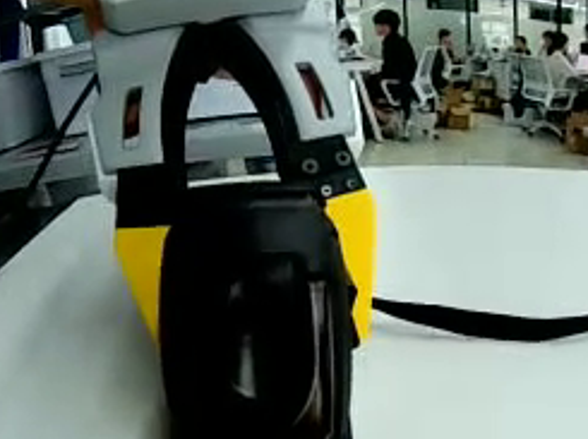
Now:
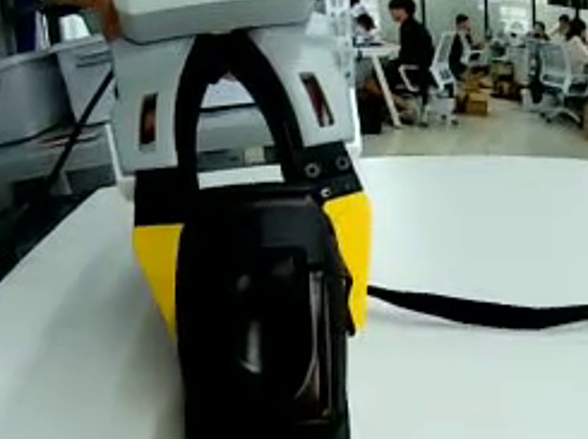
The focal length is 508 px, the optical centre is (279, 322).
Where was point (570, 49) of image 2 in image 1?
[551, 63]
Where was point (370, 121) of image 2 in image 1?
hidden
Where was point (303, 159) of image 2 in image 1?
[300, 155]
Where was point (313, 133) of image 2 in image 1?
[310, 126]
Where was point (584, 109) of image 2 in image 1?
[566, 122]
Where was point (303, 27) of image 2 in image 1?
[298, 15]
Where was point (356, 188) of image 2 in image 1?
[358, 185]
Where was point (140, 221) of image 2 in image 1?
[122, 224]
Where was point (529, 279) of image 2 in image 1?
[525, 287]
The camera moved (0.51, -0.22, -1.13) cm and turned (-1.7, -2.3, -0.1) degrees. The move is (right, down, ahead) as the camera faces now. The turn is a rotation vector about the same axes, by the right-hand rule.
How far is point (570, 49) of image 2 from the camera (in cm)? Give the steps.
Same point in image 1: (551, 63)
Lens distortion: too large to triangulate
Estimated depth ≈ 374.1 cm
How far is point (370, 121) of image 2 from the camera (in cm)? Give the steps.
Same point in image 1: hidden, so can't triangulate
Estimated depth ≈ 391.2 cm
